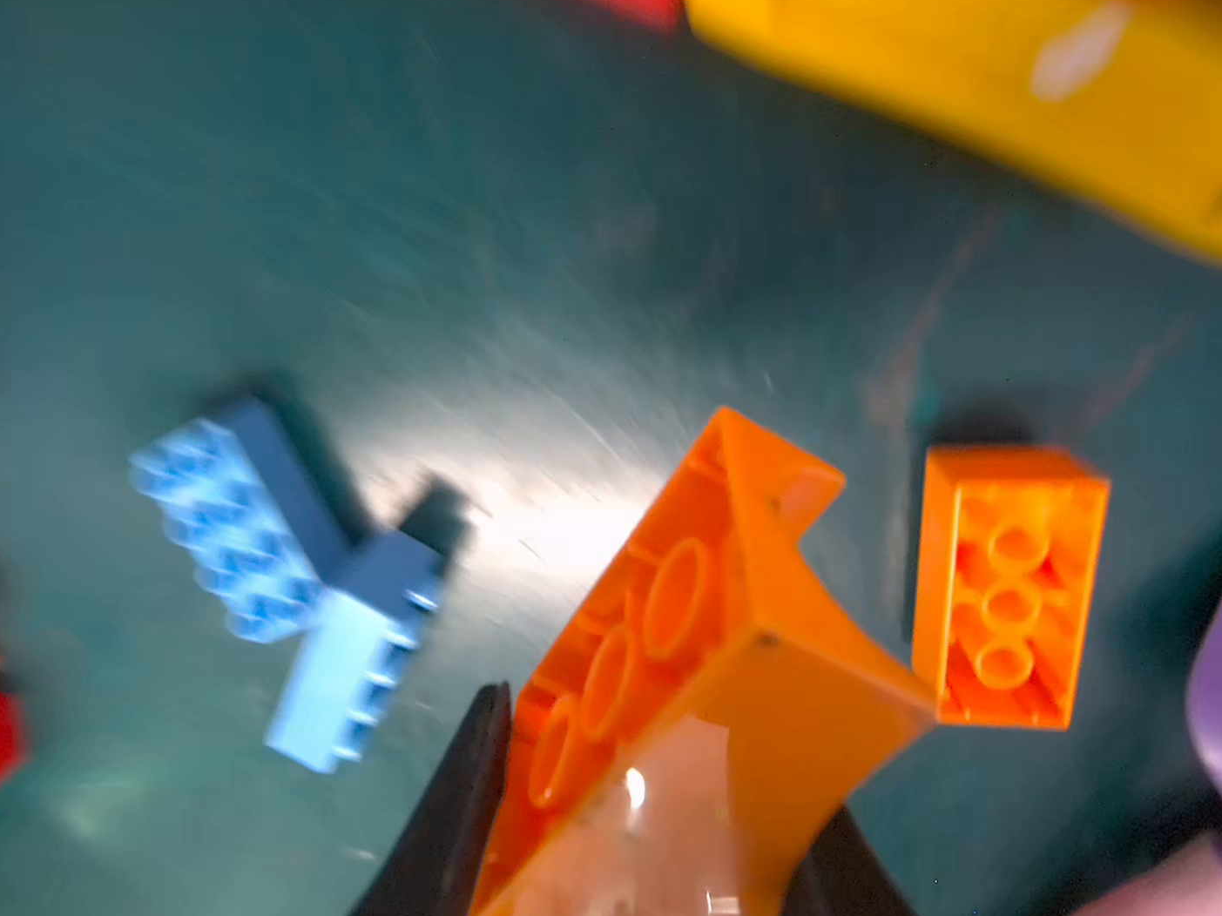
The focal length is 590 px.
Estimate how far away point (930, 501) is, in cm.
15.7
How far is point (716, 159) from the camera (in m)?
0.147
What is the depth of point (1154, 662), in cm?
16.7
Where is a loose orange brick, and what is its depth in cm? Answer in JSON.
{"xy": [1008, 595], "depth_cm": 15.0}
